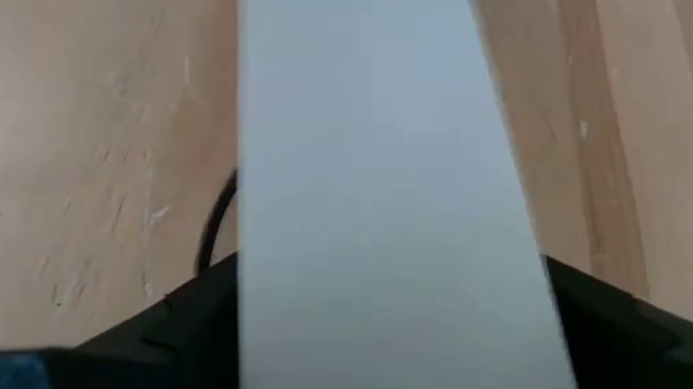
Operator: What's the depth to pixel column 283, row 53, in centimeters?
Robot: roughly 9.0 centimeters
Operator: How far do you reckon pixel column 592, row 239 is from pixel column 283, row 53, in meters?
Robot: roughly 0.095 meters
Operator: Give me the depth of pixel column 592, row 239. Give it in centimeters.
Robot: roughly 12.2 centimeters
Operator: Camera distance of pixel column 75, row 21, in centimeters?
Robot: roughly 15.0 centimeters
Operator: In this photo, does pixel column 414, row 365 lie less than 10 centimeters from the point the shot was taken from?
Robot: yes
